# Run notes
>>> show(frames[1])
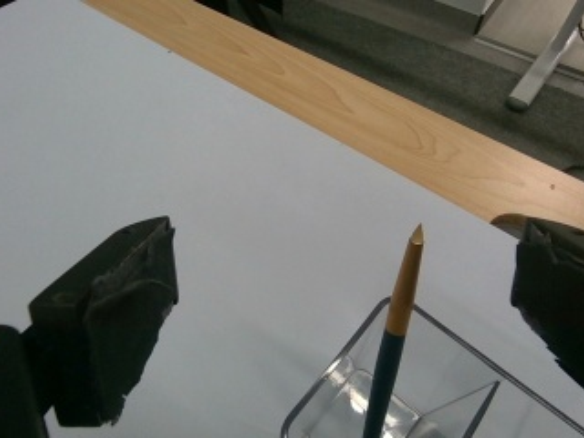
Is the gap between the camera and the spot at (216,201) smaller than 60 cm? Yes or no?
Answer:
yes
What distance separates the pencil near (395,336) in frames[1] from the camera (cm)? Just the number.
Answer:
13.1
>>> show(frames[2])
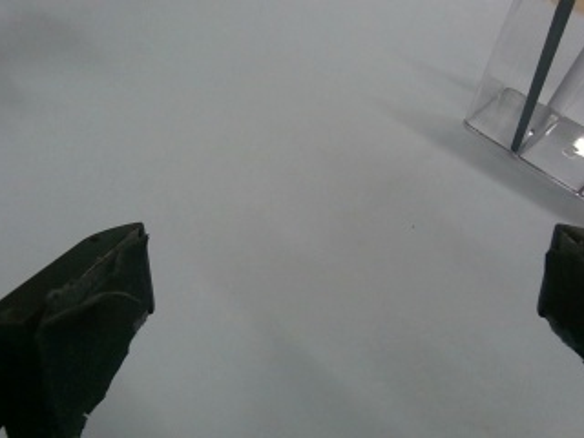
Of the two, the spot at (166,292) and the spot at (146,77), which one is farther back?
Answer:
spot at (146,77)
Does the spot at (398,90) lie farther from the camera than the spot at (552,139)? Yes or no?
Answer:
yes
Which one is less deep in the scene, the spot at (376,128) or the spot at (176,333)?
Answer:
spot at (176,333)
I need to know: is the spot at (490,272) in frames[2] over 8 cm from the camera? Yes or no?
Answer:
yes
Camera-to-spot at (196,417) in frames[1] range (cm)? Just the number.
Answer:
20.9
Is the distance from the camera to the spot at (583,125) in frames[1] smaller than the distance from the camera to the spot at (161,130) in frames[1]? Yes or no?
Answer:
no
